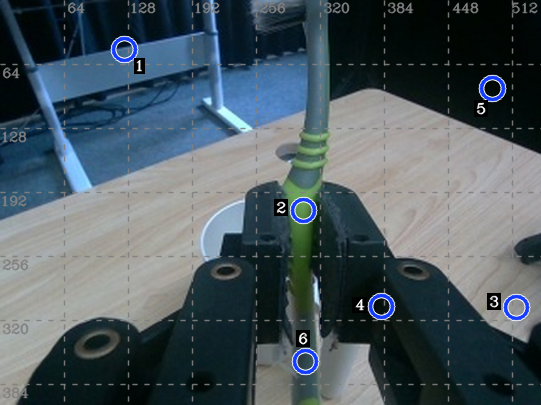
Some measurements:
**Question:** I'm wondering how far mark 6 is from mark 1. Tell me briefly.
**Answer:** Estimated: 168.2 cm.

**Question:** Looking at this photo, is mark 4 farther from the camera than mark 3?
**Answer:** No

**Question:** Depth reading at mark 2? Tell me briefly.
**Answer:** About 10.2 cm.

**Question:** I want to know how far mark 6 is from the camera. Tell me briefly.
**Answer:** Depth: 10.1 cm.

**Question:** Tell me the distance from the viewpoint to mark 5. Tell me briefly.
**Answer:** Maybe 115.9 cm.

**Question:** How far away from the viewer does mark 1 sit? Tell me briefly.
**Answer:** It's 151.0 cm away.

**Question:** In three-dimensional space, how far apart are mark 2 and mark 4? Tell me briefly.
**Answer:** Estimated: 3.6 cm.

